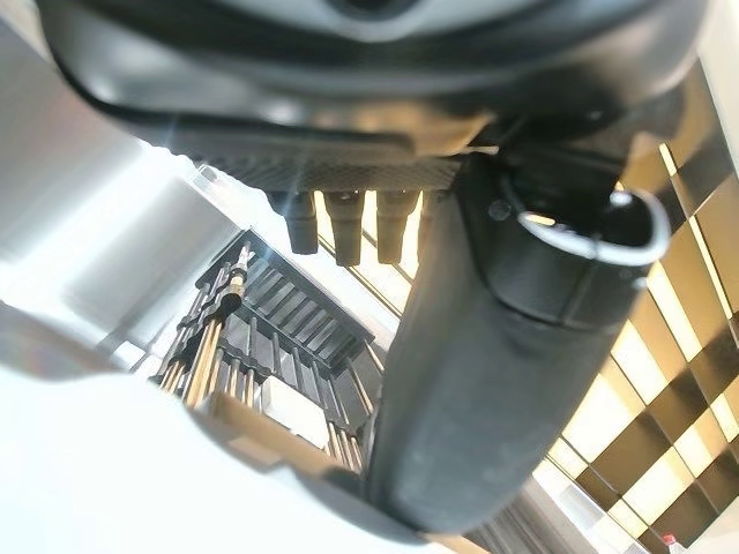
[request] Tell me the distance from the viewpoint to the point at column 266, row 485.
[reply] About 7.8 cm.
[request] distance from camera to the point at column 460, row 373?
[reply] About 6.1 cm.
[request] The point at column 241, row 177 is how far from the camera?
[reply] About 7.4 cm.
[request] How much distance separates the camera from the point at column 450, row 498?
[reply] About 7.9 cm.
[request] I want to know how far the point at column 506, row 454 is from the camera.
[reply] About 6.8 cm.
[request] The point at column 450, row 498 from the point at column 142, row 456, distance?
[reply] About 6.3 cm.
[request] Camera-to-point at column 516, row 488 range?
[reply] About 7.6 cm.
